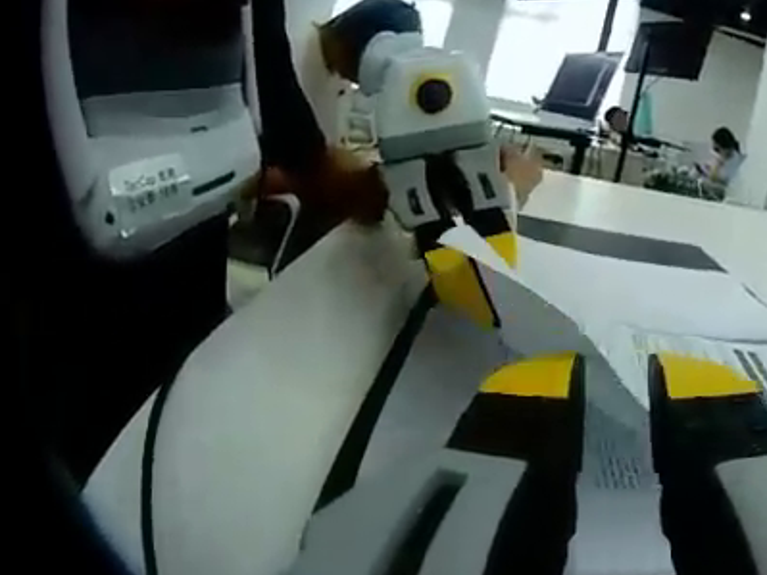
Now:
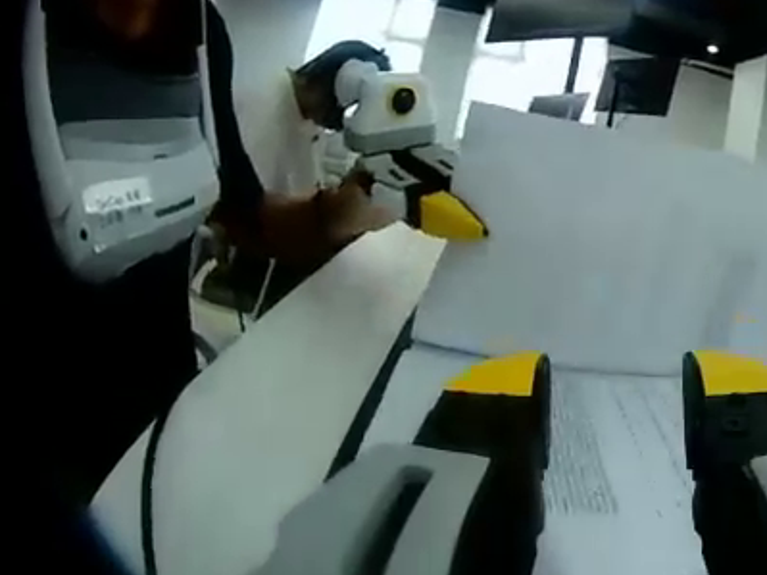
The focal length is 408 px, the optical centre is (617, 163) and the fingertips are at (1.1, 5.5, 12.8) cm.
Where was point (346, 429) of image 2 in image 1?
[361, 401]
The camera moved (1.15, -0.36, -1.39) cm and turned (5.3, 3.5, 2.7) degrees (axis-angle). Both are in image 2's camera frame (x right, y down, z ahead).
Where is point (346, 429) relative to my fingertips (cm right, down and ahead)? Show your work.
In image 1: (361, 401)
Lens distortion: too large to triangulate
Estimated depth ≈ 13.8 cm
Right of the camera ≈ -13.7 cm
Down from the camera ≈ 13.4 cm
Offset = (right, down, depth) - fingertips = (-13.7, 13.4, 13.8) - (1.1, 5.5, 12.8) = (-14.8, 7.9, 1.0) cm
Between the fingers? no
